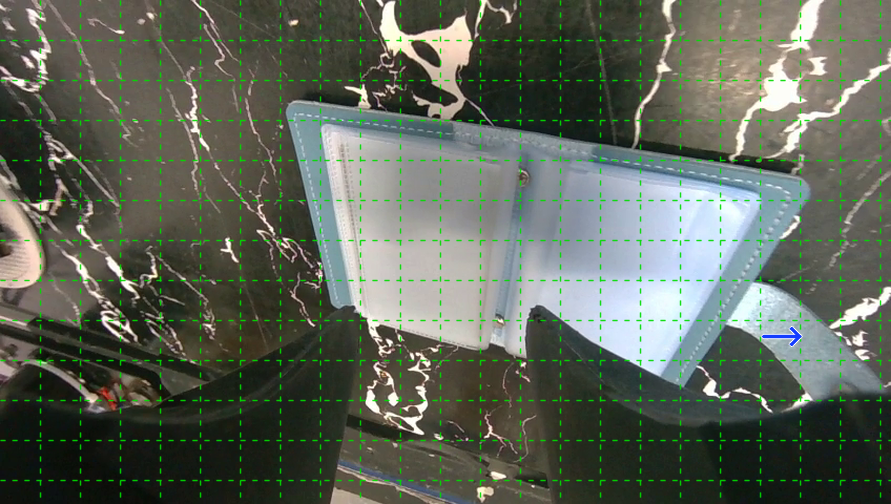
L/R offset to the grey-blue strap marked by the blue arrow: 11.9 centimetres right
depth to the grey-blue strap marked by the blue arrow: 14.9 centimetres
